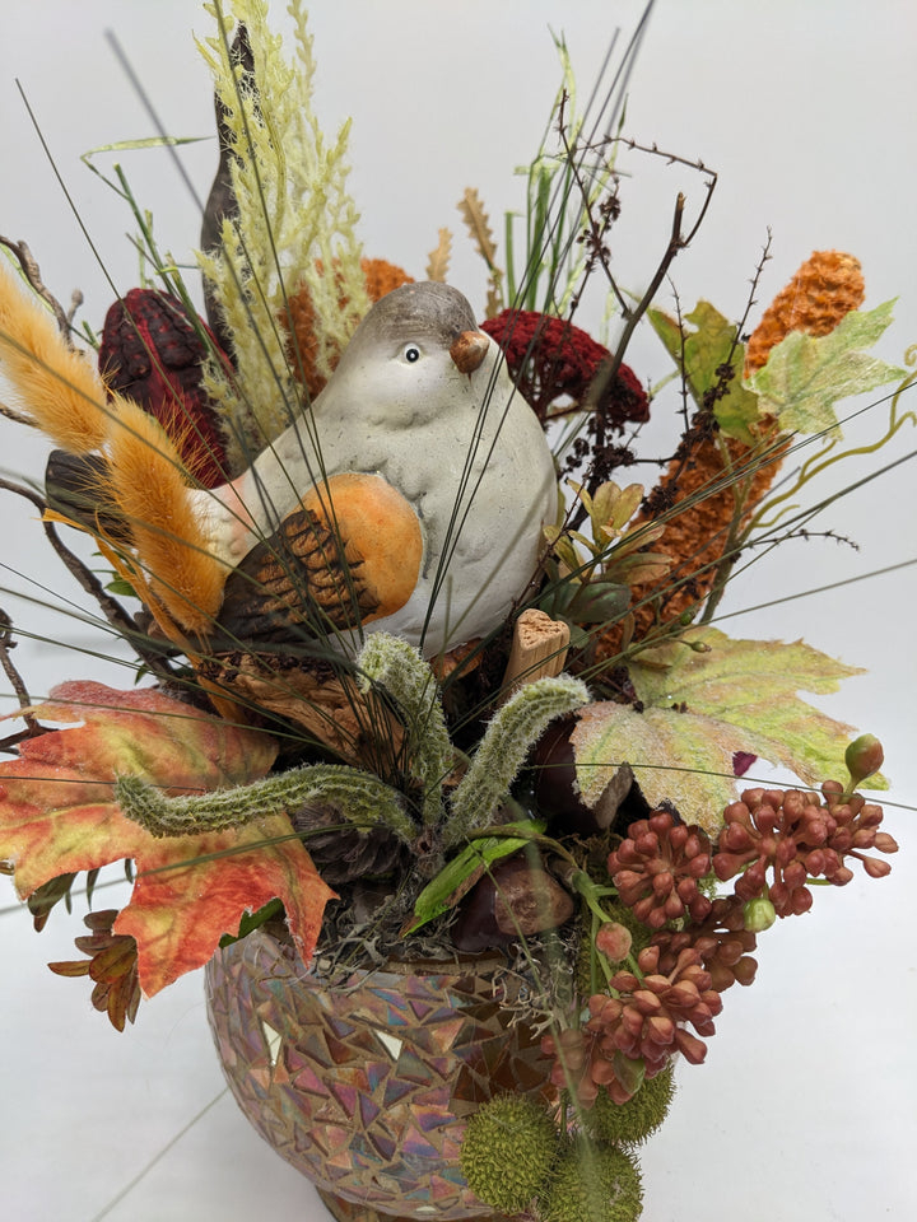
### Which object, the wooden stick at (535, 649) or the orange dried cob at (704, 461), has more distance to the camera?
The orange dried cob.

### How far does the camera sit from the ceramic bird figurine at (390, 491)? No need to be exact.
56 centimetres.

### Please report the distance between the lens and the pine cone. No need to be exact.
56 centimetres.

